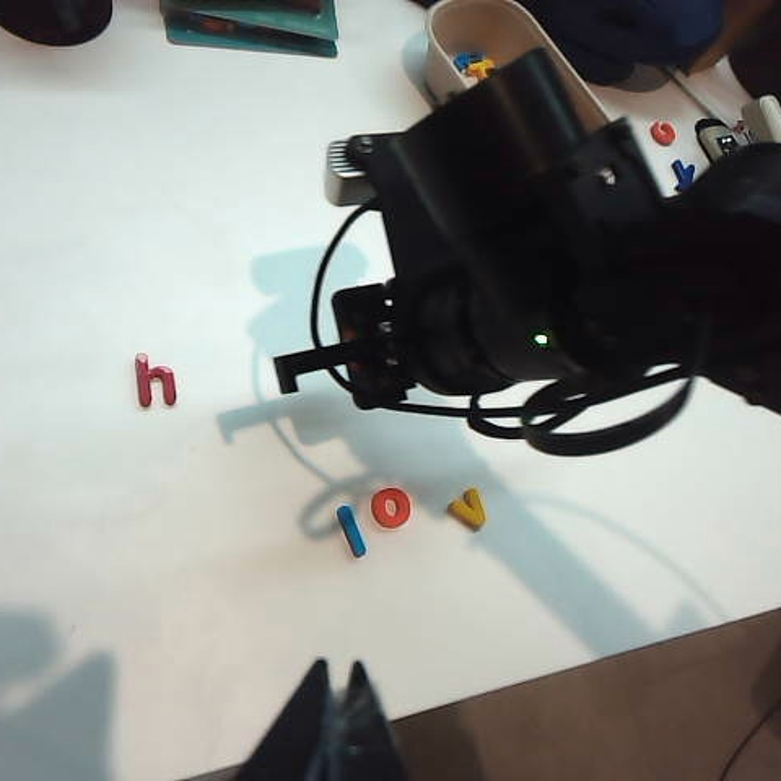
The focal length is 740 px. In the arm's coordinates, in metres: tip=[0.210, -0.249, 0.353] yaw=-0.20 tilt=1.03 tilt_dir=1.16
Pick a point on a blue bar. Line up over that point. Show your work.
Blue bar: pixel (347, 516)
Spot straight below the gripper: (161, 752)
Gap right in the picture ≈ 0.084 m
Gap up in the picture ≈ 0.129 m
Picture right, in the arm's axes = (cos(yaw), sin(yaw)) = (cos(-0.20), sin(-0.20)) = (0.980, -0.199)
Picture up, in the arm's axes = (-sin(yaw), cos(yaw)) = (0.199, 0.980)
Move = gap right × picture right + gap up × picture up = 0.084 × (0.980, -0.199) + 0.129 × (0.199, 0.980) = (0.108, 0.110) m
New position = tip + move = (0.210, -0.249) + (0.108, 0.110) = (0.318, -0.139) m
Distance to move = √(0.108² + 0.110²) = 0.154 m
Lined up before the move (within 0.02 m)? 0.154 ≥ 0.02, so no
